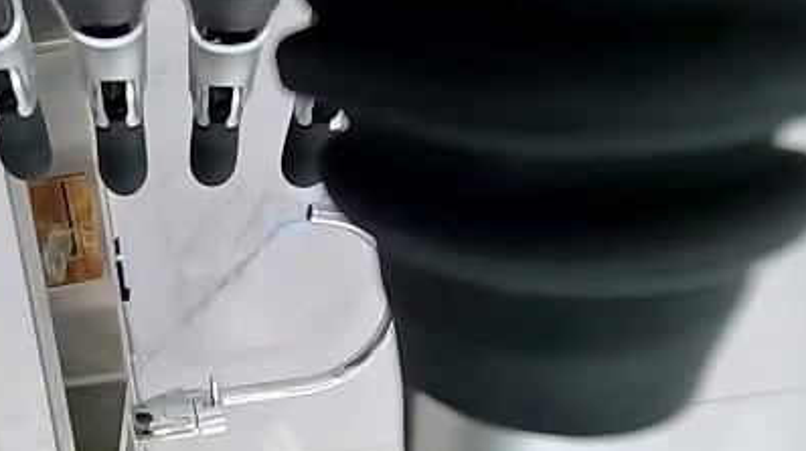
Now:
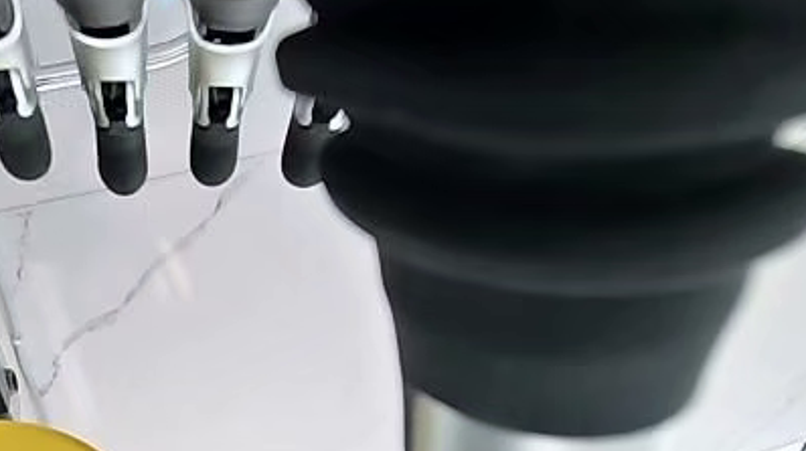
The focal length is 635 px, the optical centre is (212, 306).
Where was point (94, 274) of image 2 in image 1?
out of view
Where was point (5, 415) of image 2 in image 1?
out of view
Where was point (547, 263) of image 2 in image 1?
on the gripper
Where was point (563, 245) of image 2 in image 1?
on the gripper
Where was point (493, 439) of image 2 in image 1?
on the gripper
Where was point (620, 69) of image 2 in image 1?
on the gripper
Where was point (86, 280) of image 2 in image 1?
out of view
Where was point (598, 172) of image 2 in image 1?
on the gripper
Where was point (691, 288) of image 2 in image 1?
on the gripper
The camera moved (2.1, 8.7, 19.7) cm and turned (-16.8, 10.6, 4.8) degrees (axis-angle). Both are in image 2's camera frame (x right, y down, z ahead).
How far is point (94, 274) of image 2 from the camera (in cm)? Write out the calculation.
Match in image 1: out of view, so can't triangulate
Estimated depth ≈ 75.0 cm
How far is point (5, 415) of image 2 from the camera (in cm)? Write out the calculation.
Match in image 1: out of view, so can't triangulate
Estimated depth ≈ 60.9 cm
